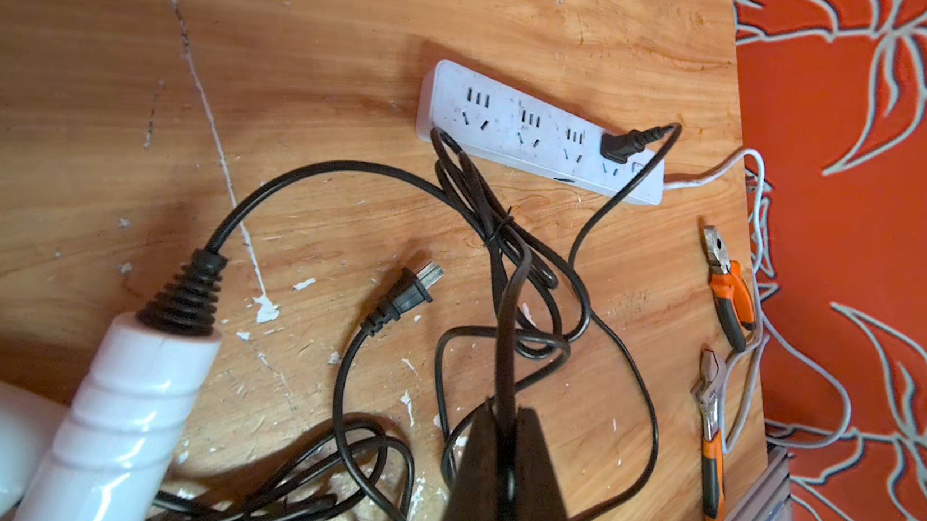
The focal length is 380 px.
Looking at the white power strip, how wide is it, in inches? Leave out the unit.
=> 2.0
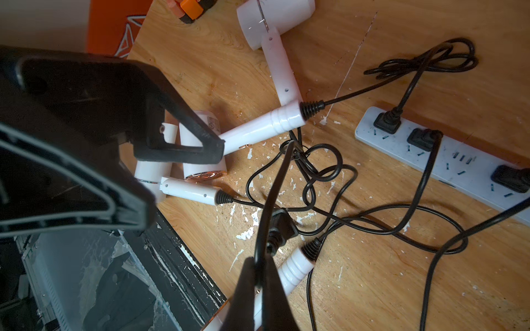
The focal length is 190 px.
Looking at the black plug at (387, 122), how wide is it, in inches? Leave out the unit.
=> 1.1
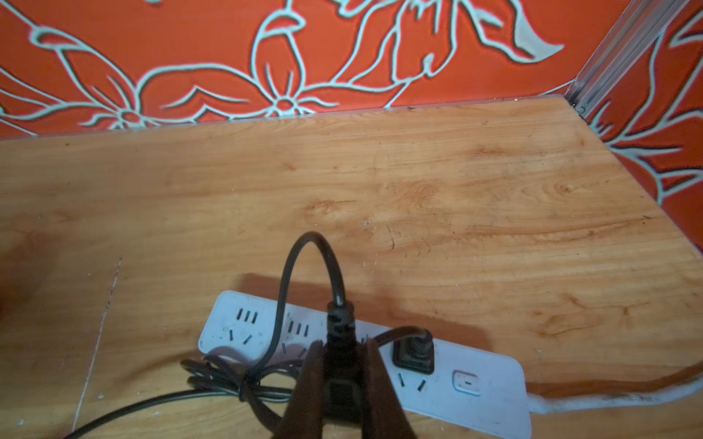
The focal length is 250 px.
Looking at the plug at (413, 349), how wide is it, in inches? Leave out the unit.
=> 1.1
